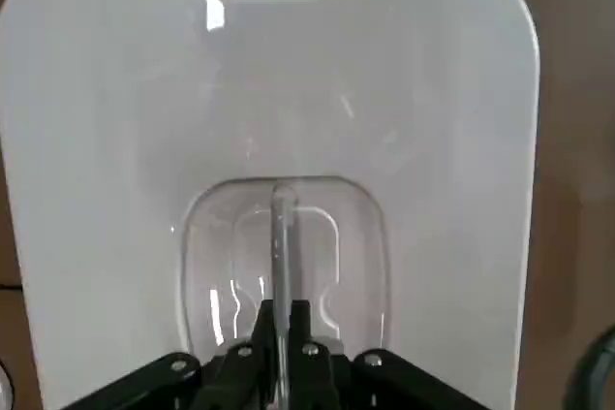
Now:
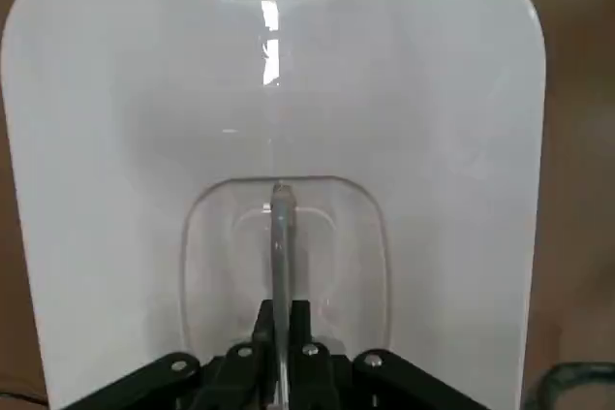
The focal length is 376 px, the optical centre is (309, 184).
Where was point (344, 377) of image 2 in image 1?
on the gripper
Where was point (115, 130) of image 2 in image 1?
out of view
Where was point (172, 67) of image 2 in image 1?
out of view
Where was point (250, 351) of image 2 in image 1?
on the gripper
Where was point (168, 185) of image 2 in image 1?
out of view
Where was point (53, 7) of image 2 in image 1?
out of view
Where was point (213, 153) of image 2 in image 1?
out of view
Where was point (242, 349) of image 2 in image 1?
on the gripper
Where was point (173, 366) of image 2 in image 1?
on the gripper
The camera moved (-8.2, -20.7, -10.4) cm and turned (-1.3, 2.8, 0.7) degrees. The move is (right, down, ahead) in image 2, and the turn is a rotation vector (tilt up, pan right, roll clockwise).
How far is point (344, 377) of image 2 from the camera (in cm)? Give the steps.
Match in image 1: it moves with the camera, so can't triangulate
Depth by eye ≈ 10.3 cm
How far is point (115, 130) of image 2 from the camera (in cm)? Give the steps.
Match in image 1: out of view, so can't triangulate
Depth by eye ≈ 15.5 cm
